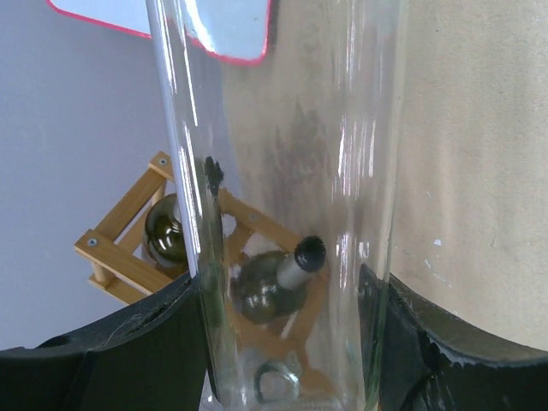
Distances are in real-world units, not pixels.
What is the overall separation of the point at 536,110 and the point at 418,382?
19.0 centimetres

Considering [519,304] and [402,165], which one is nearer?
[519,304]

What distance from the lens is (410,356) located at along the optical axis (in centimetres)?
7.6

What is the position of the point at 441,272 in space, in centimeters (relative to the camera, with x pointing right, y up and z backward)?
(12.9, -5.2, -27.0)

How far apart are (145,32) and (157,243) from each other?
30.9 centimetres

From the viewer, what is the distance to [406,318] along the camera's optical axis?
0.085 metres

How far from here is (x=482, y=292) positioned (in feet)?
0.780

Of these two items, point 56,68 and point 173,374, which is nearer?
point 173,374

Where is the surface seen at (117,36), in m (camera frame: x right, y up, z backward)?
(-0.241, 0.263, -0.599)

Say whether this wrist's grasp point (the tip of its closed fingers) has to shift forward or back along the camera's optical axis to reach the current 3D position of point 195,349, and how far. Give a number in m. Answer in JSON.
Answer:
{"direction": "back", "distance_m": 0.042}

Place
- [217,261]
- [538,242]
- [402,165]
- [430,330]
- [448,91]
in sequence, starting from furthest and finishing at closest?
[402,165] → [448,91] → [538,242] → [217,261] → [430,330]

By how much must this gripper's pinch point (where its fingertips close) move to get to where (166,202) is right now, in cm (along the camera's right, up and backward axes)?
(-10.8, 2.9, -21.0)

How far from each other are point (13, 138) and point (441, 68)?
0.579m

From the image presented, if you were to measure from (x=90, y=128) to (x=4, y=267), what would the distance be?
0.237 m

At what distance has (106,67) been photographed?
1.962ft

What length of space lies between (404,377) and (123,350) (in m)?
0.059

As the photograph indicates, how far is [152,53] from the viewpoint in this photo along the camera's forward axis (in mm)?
621

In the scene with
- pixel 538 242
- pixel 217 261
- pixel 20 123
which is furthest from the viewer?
pixel 20 123

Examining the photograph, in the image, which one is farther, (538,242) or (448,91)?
(448,91)

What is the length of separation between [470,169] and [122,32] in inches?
22.59

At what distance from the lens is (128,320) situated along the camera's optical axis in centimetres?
8.9

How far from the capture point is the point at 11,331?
0.582 metres

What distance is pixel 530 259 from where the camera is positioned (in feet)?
0.669

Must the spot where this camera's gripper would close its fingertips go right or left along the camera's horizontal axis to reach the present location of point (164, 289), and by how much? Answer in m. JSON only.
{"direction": "left", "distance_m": 0.040}

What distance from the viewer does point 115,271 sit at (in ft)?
1.087

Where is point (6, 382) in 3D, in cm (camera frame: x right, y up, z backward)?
(-3.1, -2.1, -4.6)

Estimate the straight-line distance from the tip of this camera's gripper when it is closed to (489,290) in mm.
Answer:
164
